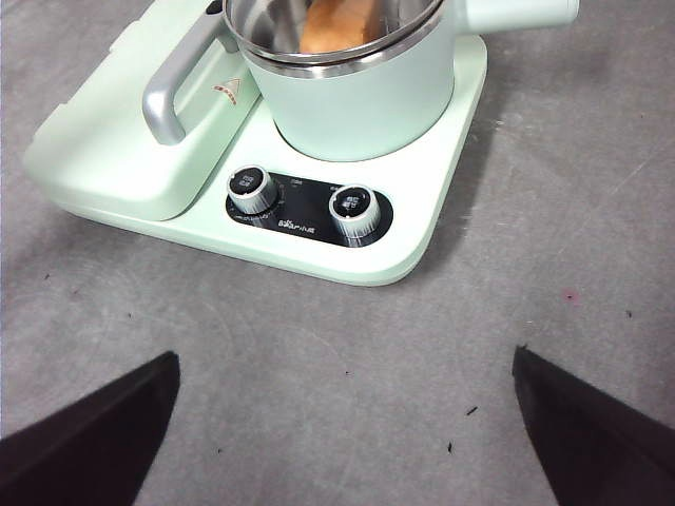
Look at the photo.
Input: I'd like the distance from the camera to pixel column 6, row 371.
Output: 40.3 cm
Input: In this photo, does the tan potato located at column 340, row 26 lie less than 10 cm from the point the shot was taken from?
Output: No
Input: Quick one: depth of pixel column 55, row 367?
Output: 39.5 cm
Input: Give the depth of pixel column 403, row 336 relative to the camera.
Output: 34.5 cm
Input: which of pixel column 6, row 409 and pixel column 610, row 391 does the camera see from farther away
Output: Pixel column 6, row 409
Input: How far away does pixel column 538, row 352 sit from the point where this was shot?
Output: 32.0 cm
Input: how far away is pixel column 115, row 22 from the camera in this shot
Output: 67.5 cm
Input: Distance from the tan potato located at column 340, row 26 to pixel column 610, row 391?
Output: 29.4 cm
